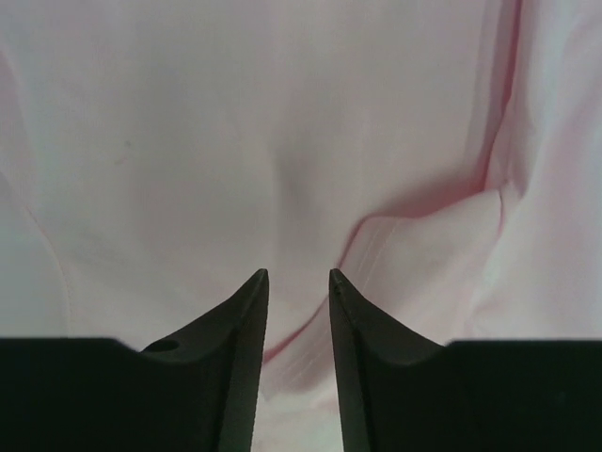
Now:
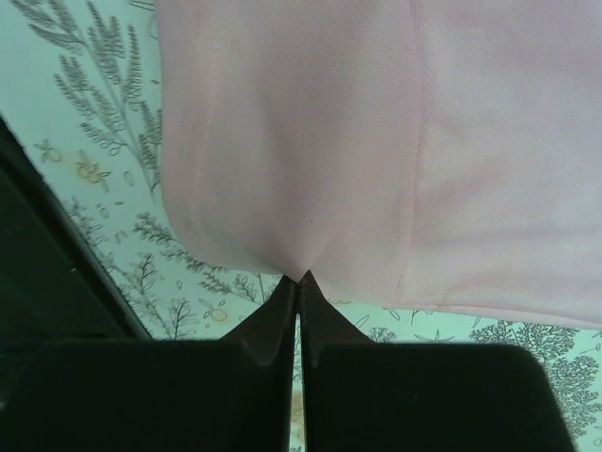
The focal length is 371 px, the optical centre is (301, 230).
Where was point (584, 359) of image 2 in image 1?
out of view
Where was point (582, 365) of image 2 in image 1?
out of view
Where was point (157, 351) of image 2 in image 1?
on the gripper
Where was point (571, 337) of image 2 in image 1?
out of view
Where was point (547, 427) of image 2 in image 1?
on the gripper
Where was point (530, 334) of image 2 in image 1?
out of view
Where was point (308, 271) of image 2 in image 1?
on the gripper
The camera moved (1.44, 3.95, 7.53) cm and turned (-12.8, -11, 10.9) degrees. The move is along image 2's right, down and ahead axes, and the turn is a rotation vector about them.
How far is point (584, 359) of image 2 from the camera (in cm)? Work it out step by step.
In image 1: out of view, so can't triangulate
Estimated depth ≈ 21.3 cm
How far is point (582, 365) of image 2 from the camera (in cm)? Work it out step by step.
In image 1: out of view, so can't triangulate
Estimated depth ≈ 21.7 cm
